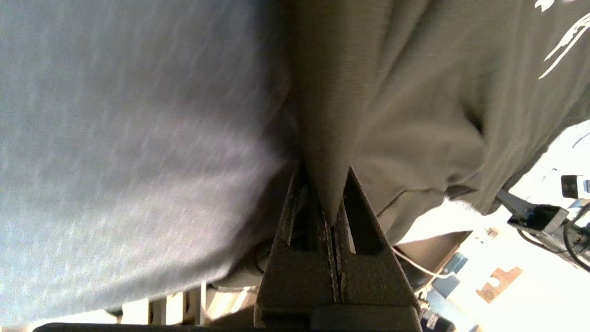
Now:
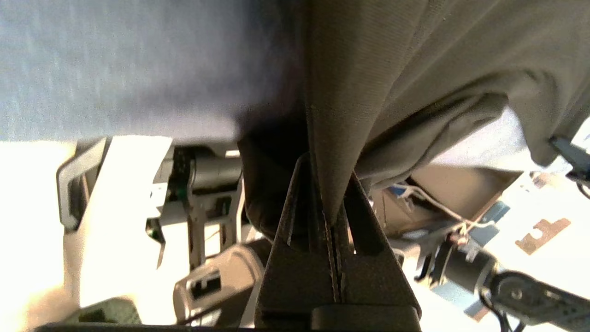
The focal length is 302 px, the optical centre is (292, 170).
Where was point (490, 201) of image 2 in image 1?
[450, 252]
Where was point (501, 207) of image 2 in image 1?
[460, 259]
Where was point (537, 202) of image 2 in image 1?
[492, 253]
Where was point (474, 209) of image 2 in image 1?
[436, 260]
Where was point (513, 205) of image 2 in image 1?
[470, 256]
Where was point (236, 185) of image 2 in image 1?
hidden
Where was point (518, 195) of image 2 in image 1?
[474, 247]
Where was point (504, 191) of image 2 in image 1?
[461, 243]
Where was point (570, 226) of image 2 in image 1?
[522, 274]
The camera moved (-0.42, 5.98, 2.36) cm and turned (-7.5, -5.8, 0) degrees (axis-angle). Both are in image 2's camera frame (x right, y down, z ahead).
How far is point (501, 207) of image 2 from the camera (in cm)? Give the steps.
Same point in image 1: (460, 259)
Lens distortion: small
Without the rotation = (460, 259) rotated by (7.5, 5.8, 0) degrees = (497, 222)
Parallax in y = 222 - 207 = 15 px
Pixels from centre = 222 - 170 = 52 px
Depth = (focal length * move down - pixels from centre * move ahead) / parallax = (302 * 5.98 - 52 * 2.36) / 15 = (1805.96 - 122.72) / 15 = 1683.24 / 15 = 112.2 cm
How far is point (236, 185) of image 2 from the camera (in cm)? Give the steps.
Same point in image 1: hidden, so can't triangulate
Depth by eye: about 69.6 cm
